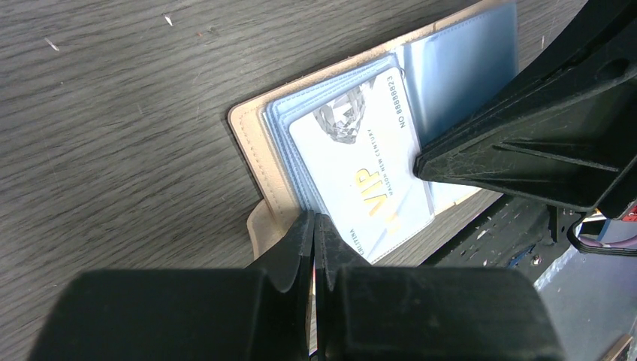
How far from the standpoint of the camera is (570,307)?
376mm

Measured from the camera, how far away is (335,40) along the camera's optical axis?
145 millimetres

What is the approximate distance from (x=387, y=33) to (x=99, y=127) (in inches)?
5.16

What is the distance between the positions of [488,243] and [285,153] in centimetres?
19.7

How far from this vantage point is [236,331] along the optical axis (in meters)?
0.030

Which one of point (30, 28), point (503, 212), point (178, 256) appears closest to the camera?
point (30, 28)

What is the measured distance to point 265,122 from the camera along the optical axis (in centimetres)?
13.1

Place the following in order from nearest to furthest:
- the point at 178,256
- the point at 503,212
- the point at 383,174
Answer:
the point at 178,256 → the point at 383,174 → the point at 503,212

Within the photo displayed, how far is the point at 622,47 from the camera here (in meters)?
0.114

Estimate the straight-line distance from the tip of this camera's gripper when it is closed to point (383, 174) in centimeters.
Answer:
4.3

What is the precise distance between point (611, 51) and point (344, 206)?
117 mm

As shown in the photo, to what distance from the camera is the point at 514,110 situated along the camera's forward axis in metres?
0.137

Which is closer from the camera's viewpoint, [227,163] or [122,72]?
[122,72]

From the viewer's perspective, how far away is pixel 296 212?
14.6cm

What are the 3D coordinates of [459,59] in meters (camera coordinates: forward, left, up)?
(0.173, -0.075, 0.065)

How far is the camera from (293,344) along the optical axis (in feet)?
0.197

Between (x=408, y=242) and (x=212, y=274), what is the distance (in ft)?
0.597

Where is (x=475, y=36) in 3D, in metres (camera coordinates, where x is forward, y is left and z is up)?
(0.176, -0.086, 0.079)

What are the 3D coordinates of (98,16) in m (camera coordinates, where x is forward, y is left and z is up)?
(0.100, 0.068, 0.051)

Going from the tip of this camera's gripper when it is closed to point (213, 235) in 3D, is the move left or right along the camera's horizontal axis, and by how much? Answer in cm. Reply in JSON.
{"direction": "left", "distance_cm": 4.0}

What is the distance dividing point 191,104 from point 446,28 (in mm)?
132

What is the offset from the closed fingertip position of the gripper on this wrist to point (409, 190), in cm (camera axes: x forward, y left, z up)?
(2.4, -5.2, 1.3)

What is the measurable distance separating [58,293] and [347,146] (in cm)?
12.2

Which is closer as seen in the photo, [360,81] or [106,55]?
[106,55]

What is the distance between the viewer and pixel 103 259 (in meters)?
0.115

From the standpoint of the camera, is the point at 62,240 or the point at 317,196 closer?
the point at 62,240

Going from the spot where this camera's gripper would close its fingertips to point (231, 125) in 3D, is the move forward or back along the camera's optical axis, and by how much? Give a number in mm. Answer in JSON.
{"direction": "back", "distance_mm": 22}
